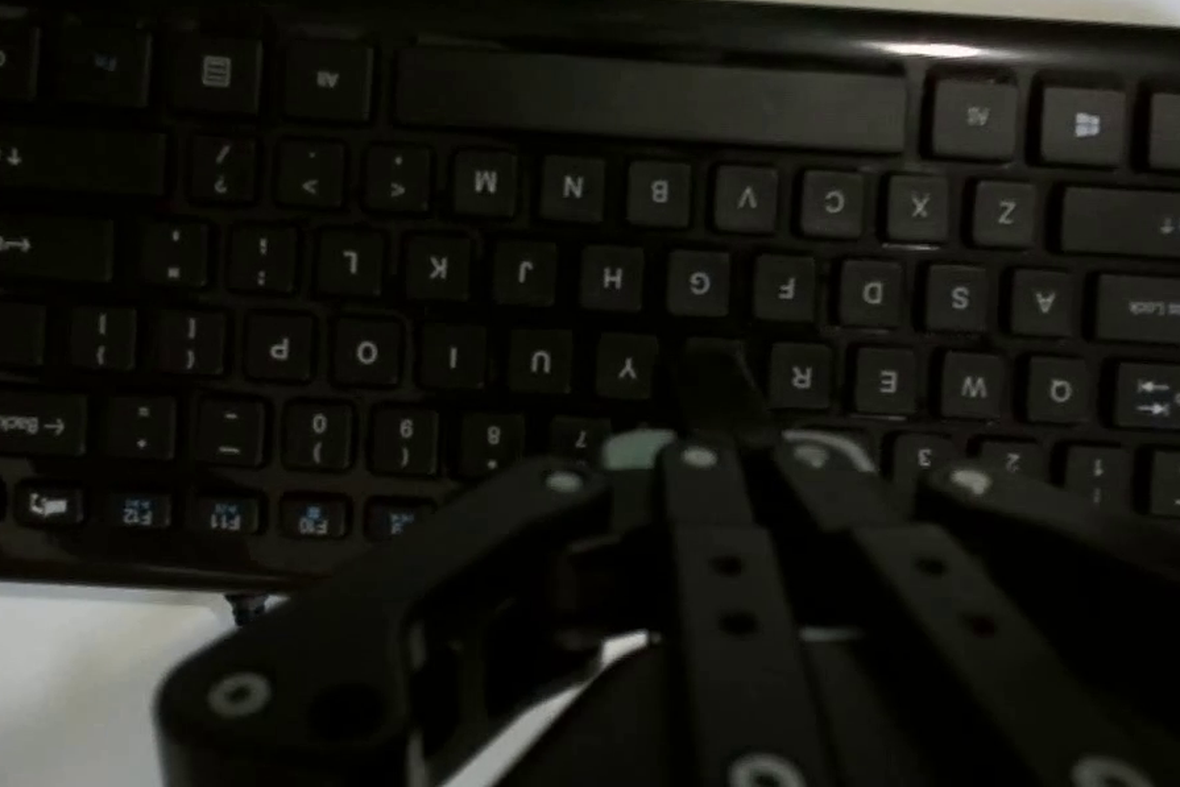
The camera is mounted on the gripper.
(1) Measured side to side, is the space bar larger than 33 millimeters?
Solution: nope
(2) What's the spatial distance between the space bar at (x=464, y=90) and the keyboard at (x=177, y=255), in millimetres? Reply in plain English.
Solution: Between the space bar at (x=464, y=90) and the keyboard at (x=177, y=255), the distance is 71 millimeters.
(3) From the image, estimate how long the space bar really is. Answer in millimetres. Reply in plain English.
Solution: The overall length of the space bar works out to 109 millimeters.
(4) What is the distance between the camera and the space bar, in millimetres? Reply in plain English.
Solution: The estimated depth of the space bar from the camera is 207 millimeters.
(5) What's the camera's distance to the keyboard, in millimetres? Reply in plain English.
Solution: Seen from the camera, the keyboard lies at a depth of 208 millimeters.
